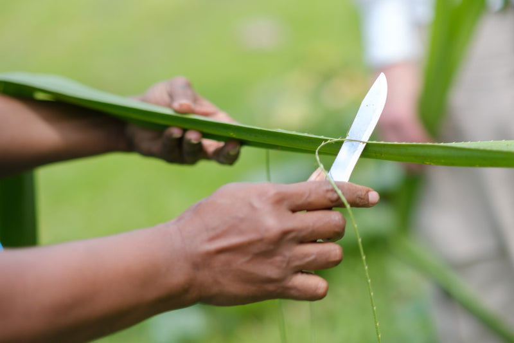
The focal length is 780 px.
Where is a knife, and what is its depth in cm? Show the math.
Position in the image: (360, 130)
Edges: (336, 179), (385, 75)
Size in pixels = sqrt((385 - 336)**2 + (179 - 75)**2) = 115 px
True size ~ 9.6 cm
Distance = focal length * true size / size in pixels = 780 * 9.6 / 115 = 65.1 cm
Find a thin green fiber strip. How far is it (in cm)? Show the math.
Position in the image: (358, 237)
Edges: (323, 143), (381, 340)
Size in pixels = sqrt((381 - 323)**2 + (340 - 143)**2) = 205 px
True size ~ 16.8 cm
Distance = focal length * true size / size in pixels = 780 * 16.8 / 205 = 63.9 cm
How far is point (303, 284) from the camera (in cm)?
65.5
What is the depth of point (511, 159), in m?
0.595
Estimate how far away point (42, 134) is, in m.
0.838
